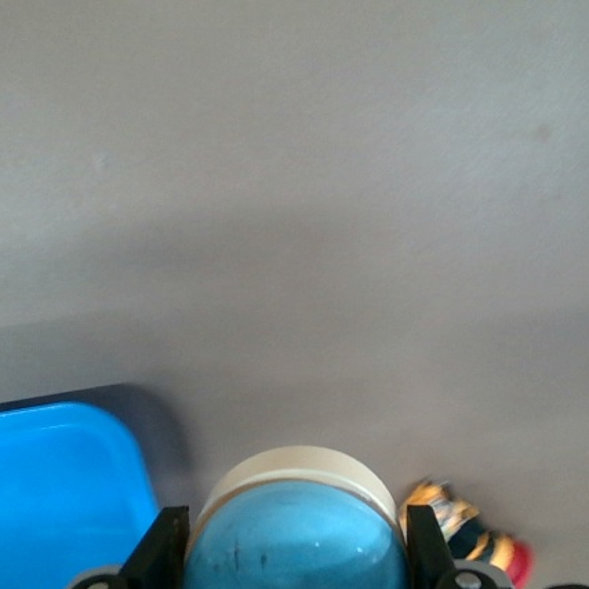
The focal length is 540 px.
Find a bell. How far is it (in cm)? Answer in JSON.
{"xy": [297, 566], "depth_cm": 12.0}
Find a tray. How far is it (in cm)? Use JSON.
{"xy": [11, 511], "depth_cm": 33.6}
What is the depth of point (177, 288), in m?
0.30
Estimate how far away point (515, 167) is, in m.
0.28
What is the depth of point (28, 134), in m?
0.28
